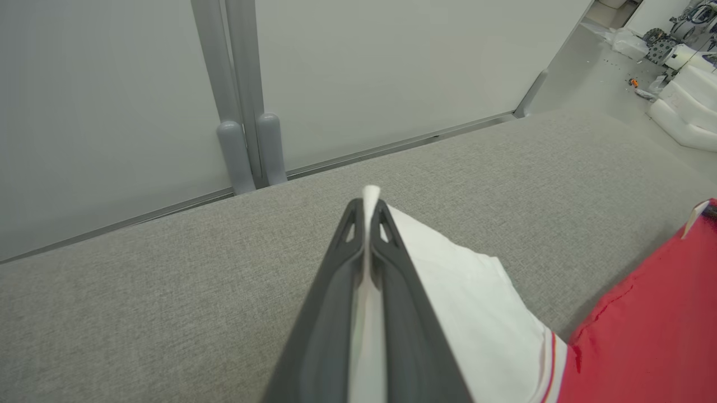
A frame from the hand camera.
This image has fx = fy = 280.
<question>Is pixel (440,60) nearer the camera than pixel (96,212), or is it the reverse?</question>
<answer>Pixel (96,212).</answer>
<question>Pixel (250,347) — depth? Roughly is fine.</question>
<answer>0.14 meters.</answer>
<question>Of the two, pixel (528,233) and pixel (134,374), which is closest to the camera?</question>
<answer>Pixel (134,374).</answer>
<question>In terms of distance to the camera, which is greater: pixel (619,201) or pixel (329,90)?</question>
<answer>Pixel (329,90).</answer>
